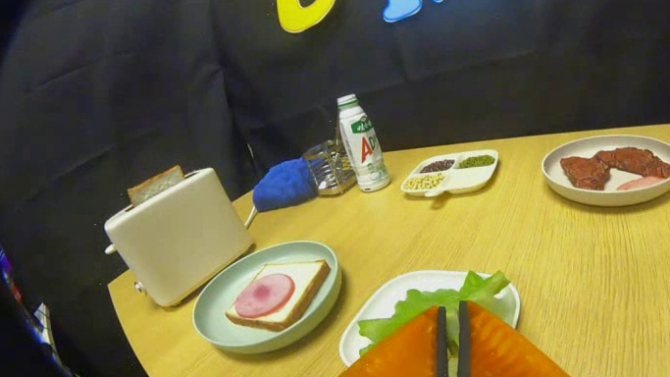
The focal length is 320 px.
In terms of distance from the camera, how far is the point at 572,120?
506mm

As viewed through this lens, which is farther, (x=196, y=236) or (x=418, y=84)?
(x=418, y=84)

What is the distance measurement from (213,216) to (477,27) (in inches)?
26.78

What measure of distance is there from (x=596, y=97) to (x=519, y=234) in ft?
1.42

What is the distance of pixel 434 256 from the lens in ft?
1.11

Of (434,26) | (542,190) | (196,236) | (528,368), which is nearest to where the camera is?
(528,368)

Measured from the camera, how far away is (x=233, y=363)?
279mm

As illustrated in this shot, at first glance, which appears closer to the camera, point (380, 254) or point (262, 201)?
point (380, 254)

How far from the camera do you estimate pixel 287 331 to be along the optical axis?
0.862 feet

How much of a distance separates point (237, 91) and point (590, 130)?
4.118 ft

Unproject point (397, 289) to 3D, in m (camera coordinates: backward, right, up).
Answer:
(-0.290, 0.054, -0.110)

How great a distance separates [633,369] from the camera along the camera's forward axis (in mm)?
104

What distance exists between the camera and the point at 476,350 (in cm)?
9.4

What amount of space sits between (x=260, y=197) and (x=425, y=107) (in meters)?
0.47

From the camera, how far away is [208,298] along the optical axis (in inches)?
15.36

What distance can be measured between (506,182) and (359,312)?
319 mm

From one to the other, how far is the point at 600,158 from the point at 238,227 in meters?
0.59

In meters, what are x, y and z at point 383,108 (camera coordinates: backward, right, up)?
(-0.834, 0.120, 0.245)

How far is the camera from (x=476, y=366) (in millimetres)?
84

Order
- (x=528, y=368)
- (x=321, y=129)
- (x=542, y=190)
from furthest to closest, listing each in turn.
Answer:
(x=321, y=129)
(x=542, y=190)
(x=528, y=368)

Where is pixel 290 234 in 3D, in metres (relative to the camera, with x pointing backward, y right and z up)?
(-0.566, -0.082, -0.091)

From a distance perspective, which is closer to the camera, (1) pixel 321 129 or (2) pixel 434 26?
(2) pixel 434 26

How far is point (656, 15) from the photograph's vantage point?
0.29 meters
